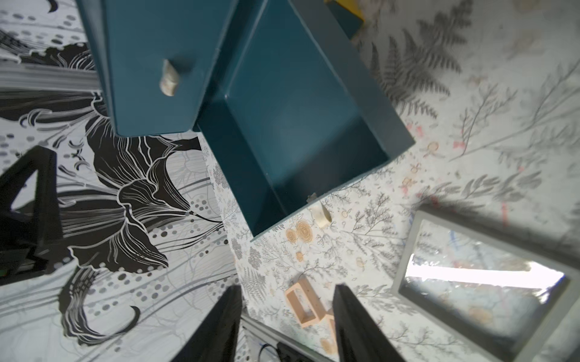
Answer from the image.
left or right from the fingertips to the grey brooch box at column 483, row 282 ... right
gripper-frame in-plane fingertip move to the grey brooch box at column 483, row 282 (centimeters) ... 18.8 to the right, 8.1 down
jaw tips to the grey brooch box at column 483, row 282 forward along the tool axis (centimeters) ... 7.3
